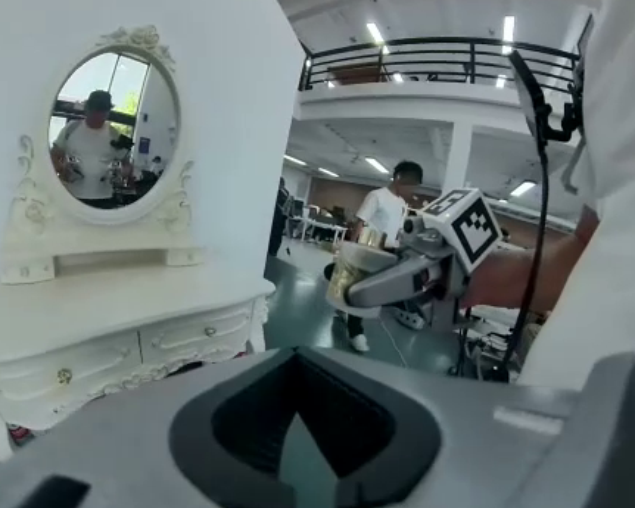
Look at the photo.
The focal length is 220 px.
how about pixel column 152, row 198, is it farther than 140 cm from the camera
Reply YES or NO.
NO
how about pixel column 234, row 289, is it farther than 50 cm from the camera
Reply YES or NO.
YES
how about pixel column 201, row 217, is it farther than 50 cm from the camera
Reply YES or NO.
YES
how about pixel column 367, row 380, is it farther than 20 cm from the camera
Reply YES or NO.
NO
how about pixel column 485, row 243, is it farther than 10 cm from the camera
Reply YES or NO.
YES
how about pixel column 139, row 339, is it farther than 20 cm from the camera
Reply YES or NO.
YES
